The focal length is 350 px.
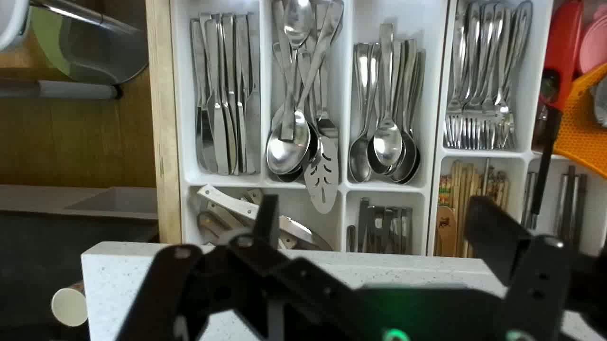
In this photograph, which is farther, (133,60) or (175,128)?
(133,60)

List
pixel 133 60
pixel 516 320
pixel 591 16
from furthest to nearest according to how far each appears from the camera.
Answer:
pixel 133 60 > pixel 591 16 > pixel 516 320

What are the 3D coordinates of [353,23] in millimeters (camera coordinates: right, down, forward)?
(66, -204, 478)

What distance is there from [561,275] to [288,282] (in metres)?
0.072

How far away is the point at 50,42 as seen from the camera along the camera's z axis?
121.4 cm

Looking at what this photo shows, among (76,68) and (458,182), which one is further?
(76,68)

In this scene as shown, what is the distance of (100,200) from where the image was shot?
107.3 cm

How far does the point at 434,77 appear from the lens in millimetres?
480

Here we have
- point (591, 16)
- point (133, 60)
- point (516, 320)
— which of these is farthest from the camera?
point (133, 60)

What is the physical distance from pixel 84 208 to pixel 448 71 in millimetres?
992

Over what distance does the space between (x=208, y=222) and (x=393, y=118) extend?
1.070ft

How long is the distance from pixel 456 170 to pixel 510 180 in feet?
0.258

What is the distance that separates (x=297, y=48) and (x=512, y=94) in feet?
1.022

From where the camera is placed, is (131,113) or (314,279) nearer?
(314,279)

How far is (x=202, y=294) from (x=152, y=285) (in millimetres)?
19

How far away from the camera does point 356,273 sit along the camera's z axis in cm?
39.7

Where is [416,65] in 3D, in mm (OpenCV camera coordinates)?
(158, -153, 500)

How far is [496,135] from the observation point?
1.625 feet

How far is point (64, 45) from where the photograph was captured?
122.3 centimetres

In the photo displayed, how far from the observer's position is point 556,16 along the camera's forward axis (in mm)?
455

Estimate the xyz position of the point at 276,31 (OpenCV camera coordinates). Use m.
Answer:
(-0.042, -0.199, 0.494)

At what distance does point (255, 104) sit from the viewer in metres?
0.521

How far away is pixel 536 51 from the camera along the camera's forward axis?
0.459 meters
